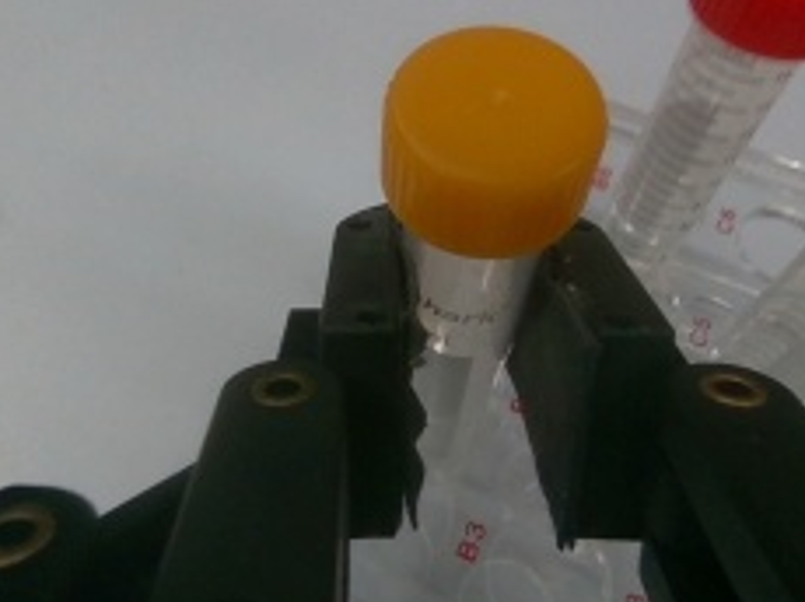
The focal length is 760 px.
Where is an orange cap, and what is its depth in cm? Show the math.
Location: (495, 103)
Edges: (495, 29), (495, 257)
Size in the image = 257 - 29 = 228 px
Real size ≈ 1.8 cm
Depth = focal length × real size / size in the image = 760 × 1.8 / 228 = 6.0 cm
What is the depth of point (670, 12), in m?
0.279
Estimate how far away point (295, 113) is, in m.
0.246
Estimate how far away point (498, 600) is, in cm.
16.1
